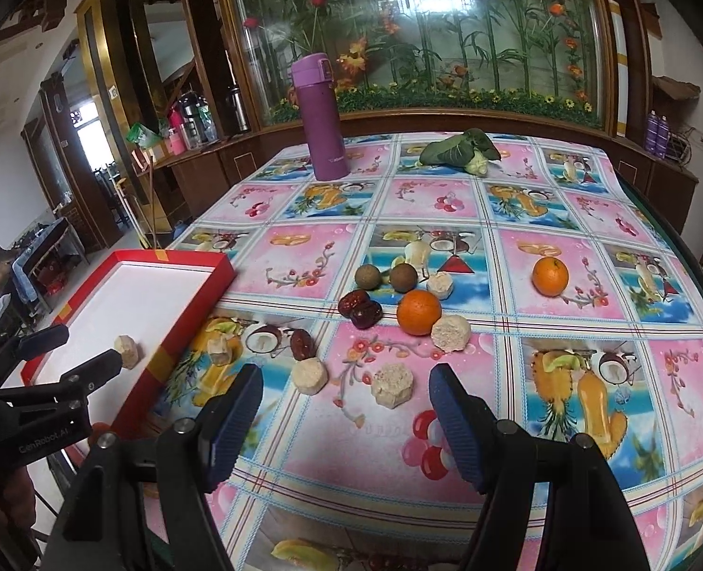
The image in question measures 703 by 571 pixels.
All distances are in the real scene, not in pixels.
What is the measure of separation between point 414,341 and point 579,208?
1.152 ft

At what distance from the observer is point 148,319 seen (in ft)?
0.874

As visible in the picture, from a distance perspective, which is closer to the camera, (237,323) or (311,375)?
(311,375)

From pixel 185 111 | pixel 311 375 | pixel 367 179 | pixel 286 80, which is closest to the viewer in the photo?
pixel 311 375

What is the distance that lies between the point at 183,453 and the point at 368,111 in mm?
1413

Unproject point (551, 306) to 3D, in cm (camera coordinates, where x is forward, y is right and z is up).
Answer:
(21.0, 17.5, -1.7)

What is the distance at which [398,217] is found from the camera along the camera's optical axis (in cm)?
35.1

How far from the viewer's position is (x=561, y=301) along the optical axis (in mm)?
212

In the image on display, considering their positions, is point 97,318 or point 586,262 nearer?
point 586,262

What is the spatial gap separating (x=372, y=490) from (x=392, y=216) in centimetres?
30.0

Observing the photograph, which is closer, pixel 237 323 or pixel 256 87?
pixel 237 323

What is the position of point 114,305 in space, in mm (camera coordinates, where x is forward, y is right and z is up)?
(293, -315, -23)

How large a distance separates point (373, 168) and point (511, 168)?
0.845 feet

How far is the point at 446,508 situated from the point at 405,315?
0.431ft

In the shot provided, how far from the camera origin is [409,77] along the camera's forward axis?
1082 mm

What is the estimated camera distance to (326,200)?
1.391ft

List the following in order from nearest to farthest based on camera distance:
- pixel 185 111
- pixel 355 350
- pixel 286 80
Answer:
pixel 355 350
pixel 286 80
pixel 185 111

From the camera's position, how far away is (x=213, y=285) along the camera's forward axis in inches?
10.75

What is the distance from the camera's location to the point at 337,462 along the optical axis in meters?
0.150

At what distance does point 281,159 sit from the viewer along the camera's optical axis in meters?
0.625

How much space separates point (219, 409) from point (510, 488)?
0.280 ft

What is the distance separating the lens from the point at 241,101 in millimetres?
1330

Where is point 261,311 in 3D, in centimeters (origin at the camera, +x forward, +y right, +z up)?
(26.3, -8.4, -2.4)
